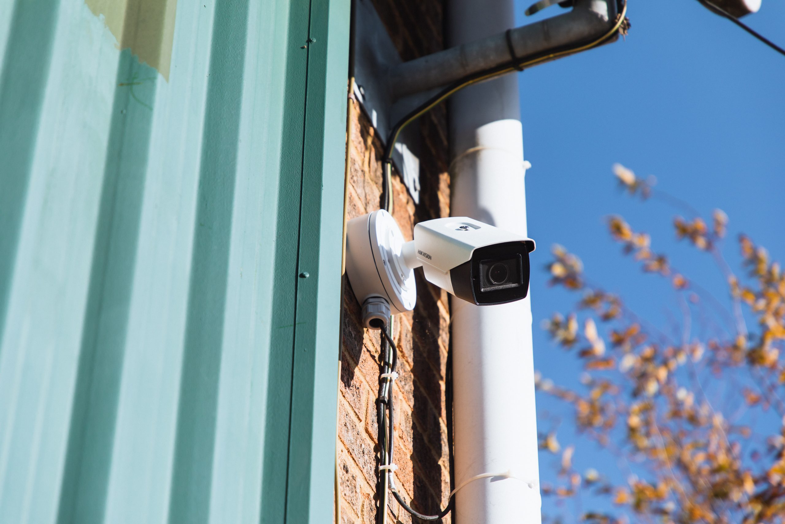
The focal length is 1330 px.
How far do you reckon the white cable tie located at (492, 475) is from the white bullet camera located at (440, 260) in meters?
0.33 meters

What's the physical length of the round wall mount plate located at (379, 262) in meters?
0.13 meters

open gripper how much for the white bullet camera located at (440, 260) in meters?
0.11 meters

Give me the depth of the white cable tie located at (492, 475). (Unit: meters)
1.77 meters

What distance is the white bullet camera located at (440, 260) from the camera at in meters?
1.64 meters

